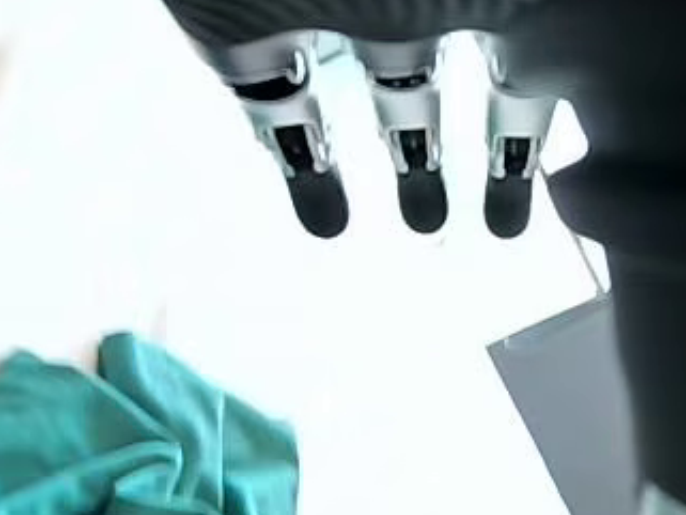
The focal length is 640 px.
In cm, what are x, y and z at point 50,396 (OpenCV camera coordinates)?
(-11.1, 5.5, 27.3)

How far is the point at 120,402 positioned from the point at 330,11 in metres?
0.241

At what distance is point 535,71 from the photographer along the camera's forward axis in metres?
0.066

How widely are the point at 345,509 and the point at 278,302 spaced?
16.7 cm

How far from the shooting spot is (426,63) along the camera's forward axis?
0.115m

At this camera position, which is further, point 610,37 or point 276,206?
point 276,206

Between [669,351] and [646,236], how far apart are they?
0.012 m

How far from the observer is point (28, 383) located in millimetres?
271

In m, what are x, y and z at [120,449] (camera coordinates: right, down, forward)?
(-0.087, 0.078, 0.276)

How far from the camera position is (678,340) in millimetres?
57

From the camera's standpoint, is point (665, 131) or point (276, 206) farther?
point (276, 206)

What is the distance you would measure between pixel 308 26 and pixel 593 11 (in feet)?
0.151

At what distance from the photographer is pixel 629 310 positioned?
0.205 ft

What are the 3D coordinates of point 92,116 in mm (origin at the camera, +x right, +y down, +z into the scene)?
(-150, -86, 439)

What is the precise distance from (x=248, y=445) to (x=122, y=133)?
0.738 ft

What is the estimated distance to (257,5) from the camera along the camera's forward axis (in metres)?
0.090

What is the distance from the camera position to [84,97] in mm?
446

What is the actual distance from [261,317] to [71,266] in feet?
0.522

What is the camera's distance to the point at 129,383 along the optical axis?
31.2 cm

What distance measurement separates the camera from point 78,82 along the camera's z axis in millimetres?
450
